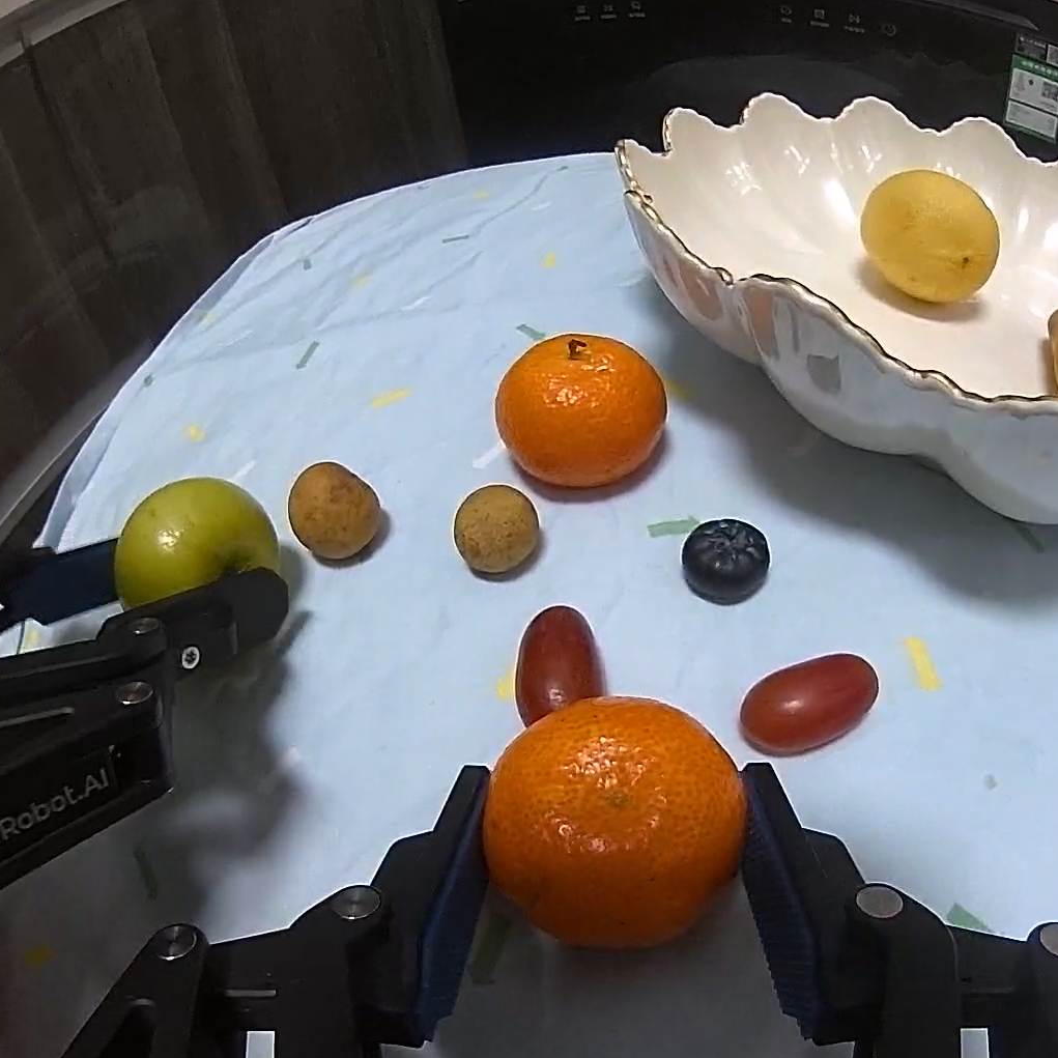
Scanning the image like a line of English text, which would you come to first, the yellow round fruit @ (930, 234) or the blueberry? -> the blueberry
Which border of the frame, right or left, lies nearest the yellow round fruit @ (930, 234)? -> right
If the two vertical halves of the frame changed places, would the blueberry be found to the right of the centre line? -> no
Ranked by vertical place in the image, with rank 1 nearest the top edge, which of the yellow round fruit @ (930, 234) or the blueberry has the lower-numbered rank? -> the yellow round fruit
